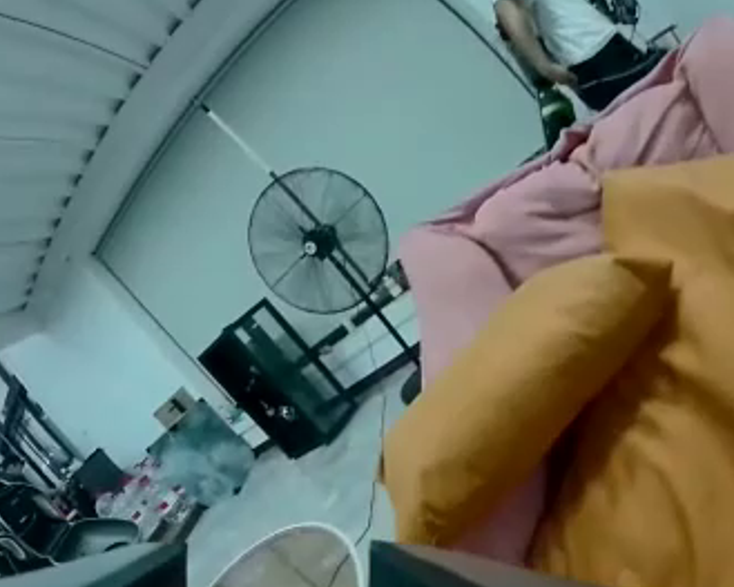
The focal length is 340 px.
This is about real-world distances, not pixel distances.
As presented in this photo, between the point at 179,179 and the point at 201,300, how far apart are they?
40.90 inches

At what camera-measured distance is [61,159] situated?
74.40 inches

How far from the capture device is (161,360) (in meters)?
2.61

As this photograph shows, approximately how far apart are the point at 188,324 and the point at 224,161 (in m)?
1.45

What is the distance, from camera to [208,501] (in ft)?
7.54

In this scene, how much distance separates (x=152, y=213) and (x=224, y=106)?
107.1 centimetres

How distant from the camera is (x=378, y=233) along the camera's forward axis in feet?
5.71

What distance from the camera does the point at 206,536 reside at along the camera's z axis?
1851mm

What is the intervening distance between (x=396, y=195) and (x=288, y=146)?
0.84m

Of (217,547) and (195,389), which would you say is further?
(195,389)

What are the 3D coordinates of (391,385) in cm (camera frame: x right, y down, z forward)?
(18.4, 62.3, 231.0)

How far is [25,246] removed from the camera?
2.05 metres

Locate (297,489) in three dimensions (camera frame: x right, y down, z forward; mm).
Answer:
(-379, 1184, 1777)

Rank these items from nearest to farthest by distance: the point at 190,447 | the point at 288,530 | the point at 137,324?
the point at 288,530, the point at 190,447, the point at 137,324

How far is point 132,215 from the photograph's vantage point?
255.6cm

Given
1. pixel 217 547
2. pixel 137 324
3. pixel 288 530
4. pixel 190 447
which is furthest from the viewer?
pixel 137 324

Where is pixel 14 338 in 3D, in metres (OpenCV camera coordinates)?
(-3.443, 0.239, 2.178)

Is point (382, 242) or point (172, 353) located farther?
point (172, 353)

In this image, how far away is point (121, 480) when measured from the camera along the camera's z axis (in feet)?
7.69

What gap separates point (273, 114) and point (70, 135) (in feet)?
4.92

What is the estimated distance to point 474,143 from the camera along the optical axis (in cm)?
234.5

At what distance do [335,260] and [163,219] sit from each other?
1746mm

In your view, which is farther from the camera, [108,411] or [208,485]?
[108,411]
